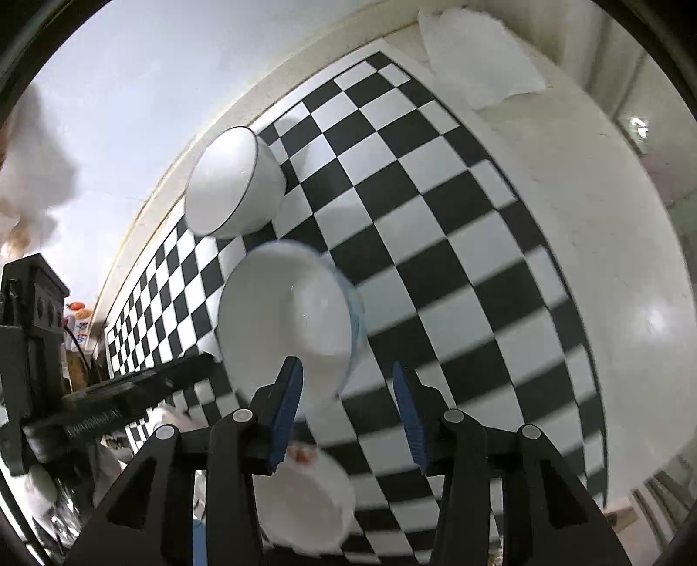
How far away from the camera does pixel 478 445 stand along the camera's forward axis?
62mm

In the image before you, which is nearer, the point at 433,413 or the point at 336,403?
the point at 433,413

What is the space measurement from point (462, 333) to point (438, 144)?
14.3 cm

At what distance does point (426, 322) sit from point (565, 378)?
112mm

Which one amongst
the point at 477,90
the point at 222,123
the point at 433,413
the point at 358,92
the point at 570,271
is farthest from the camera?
the point at 222,123

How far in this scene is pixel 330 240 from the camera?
0.22 meters

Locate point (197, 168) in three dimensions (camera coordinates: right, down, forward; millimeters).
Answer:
(-149, -129, 219)

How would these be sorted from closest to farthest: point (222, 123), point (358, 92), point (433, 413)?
1. point (433, 413)
2. point (358, 92)
3. point (222, 123)

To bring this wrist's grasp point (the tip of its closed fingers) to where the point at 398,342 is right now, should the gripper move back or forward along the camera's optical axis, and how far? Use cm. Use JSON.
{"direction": "forward", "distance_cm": 6.0}

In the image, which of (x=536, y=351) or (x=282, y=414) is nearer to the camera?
(x=282, y=414)

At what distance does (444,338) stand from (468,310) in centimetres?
2.5

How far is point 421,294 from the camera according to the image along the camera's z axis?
182 millimetres

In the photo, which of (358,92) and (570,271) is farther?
(358,92)

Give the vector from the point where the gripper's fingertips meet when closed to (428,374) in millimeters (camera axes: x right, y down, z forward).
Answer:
(57, 18, 49)

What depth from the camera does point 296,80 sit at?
9.31 inches

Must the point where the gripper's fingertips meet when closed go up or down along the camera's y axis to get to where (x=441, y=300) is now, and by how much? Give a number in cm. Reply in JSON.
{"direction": "up", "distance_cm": 3.4}

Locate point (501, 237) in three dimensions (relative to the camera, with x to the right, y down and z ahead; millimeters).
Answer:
(105, -40, 158)

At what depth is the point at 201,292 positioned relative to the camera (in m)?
0.29

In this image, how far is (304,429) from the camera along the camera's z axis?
22.4cm

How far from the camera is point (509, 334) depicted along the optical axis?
0.506 ft

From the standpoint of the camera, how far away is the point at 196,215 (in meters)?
0.23

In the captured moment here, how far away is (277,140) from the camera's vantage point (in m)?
0.25

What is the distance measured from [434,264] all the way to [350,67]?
234mm

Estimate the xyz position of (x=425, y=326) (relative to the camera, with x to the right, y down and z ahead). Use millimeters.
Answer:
(55, 21, 181)

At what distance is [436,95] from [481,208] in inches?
4.47

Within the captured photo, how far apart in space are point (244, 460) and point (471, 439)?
6.5cm

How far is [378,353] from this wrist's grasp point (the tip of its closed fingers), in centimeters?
7.0
